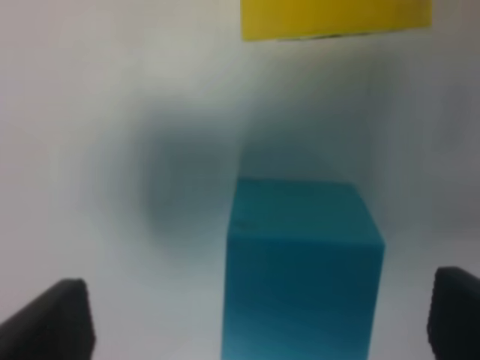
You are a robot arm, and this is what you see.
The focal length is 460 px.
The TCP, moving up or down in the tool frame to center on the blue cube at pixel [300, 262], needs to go 1.0 cm up.
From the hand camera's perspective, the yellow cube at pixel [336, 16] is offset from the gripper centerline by 6.8 cm up.
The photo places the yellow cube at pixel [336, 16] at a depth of 10.1 cm.
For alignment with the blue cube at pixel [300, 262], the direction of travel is right.
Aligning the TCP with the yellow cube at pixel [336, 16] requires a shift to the right.
